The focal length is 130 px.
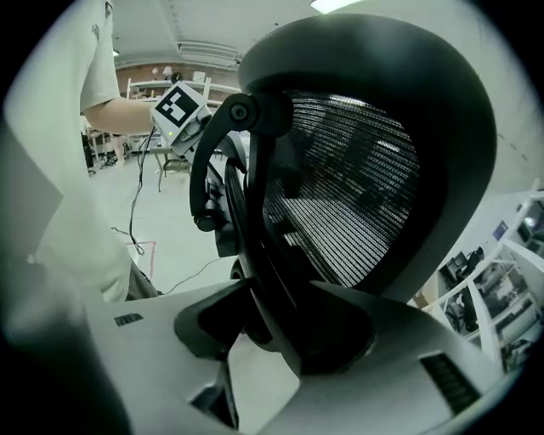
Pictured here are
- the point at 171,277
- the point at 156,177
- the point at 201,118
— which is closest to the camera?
the point at 201,118

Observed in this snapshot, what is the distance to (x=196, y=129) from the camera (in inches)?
7.38

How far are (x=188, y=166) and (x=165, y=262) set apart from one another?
1461 mm

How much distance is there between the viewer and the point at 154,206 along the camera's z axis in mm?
1328

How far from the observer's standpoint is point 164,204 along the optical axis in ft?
4.620

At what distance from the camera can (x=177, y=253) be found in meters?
1.038

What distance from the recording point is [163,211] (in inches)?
51.95

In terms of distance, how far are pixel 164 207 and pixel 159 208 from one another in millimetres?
68

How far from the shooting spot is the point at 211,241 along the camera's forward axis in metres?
1.263

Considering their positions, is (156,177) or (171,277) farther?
(156,177)

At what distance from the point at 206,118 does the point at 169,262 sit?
49.80 inches

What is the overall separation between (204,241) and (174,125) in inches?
49.97

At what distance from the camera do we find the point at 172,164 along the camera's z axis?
5.366 feet

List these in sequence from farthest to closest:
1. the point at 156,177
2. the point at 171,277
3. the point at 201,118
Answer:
the point at 156,177
the point at 171,277
the point at 201,118

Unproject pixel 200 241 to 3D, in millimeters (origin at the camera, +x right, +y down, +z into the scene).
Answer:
(-744, 259, 1219)

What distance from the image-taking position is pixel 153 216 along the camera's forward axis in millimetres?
1224

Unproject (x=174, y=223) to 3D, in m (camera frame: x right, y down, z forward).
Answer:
(-1.107, 0.082, 1.260)

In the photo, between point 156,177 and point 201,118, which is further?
point 156,177

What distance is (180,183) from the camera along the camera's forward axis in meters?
1.804

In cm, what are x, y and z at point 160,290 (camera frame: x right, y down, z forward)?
(-90.4, 59.4, 75.9)

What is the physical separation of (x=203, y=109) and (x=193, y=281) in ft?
3.871

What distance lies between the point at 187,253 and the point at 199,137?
121.5cm
